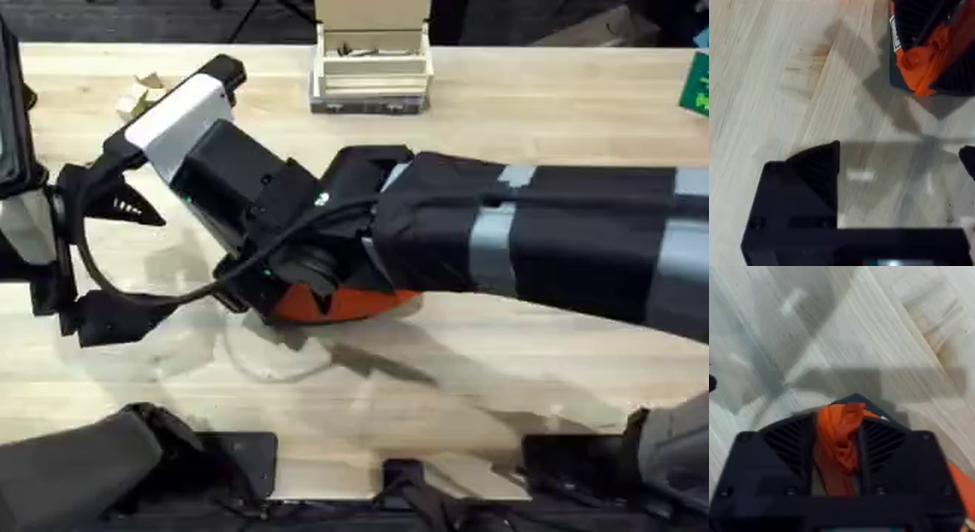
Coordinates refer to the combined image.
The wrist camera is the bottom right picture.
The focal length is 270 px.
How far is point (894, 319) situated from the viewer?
26.3 cm

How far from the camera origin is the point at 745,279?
265mm

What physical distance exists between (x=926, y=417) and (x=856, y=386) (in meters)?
0.075

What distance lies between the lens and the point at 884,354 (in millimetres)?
266

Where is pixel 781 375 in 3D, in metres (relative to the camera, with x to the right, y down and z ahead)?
(-0.061, -0.024, 0.271)

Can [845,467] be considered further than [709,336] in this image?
No

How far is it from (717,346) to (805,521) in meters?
0.223

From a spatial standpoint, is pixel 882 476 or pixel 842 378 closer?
pixel 882 476

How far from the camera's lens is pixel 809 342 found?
26.7cm

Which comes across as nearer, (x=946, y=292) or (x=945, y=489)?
(x=945, y=489)

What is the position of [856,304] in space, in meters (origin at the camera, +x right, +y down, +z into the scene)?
(0.014, -0.092, 0.263)

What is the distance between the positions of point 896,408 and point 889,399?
11 mm

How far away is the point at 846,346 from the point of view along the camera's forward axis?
0.874ft

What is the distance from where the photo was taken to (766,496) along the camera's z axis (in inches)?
4.93

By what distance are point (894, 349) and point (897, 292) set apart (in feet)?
0.177

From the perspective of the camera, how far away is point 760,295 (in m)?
0.266

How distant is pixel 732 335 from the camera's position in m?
0.269
